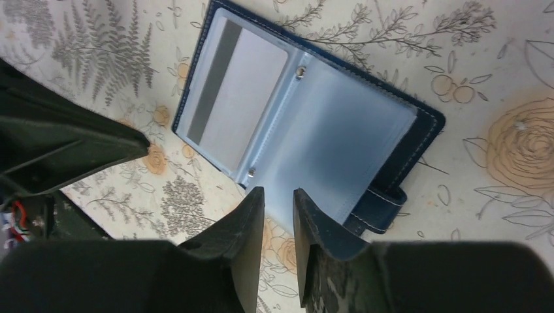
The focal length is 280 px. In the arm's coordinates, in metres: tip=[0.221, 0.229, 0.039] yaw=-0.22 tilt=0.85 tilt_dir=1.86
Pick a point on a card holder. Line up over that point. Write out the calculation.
Card holder: at (294, 122)
Going straight down, the gripper lands at: (294, 186)
Error right in the picture ≈ 0.000 m
Error up in the picture ≈ 0.038 m
Picture right, in the arm's axes = (cos(yaw), sin(yaw)) = (cos(-0.22), sin(-0.22)) = (0.976, -0.218)
Picture up, in the arm's axes = (-sin(yaw), cos(yaw)) = (0.218, 0.976)
Move = error right × picture right + error up × picture up = 0.000 × (0.976, -0.218) + 0.038 × (0.218, 0.976) = (0.008, 0.037) m
Goal = tip + move = (0.221, 0.229) + (0.008, 0.037) = (0.229, 0.266) m
Distance to move = √(0.008² + 0.037²) = 0.038 m
Lined up already (within 0.02 m)? 0.038 ≥ 0.02, so no
